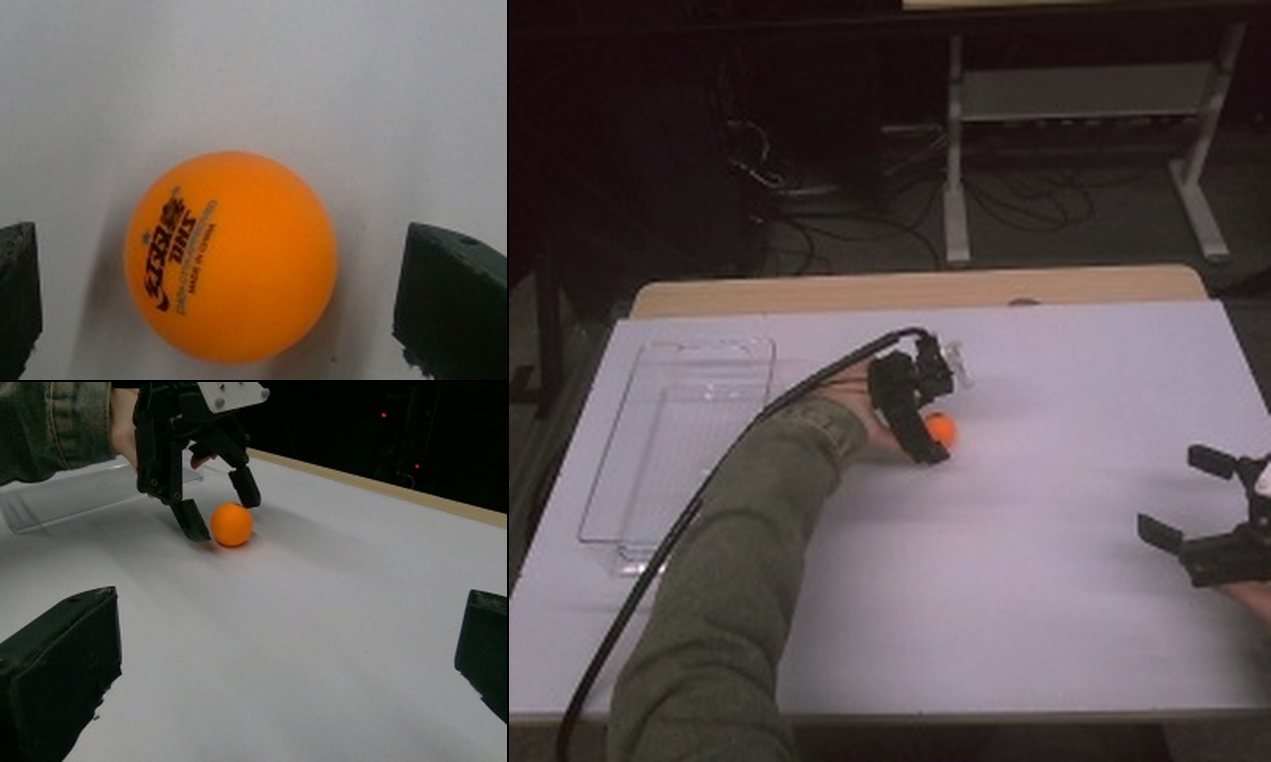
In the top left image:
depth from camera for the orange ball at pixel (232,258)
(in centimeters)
8.5 centimeters
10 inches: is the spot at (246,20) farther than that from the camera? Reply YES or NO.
NO
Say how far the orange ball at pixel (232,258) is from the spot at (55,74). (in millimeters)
82 millimeters
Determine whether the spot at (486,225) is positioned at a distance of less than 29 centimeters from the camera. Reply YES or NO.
YES
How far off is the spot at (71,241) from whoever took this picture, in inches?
5.0 inches
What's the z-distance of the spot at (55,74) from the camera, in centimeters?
13.4 centimeters
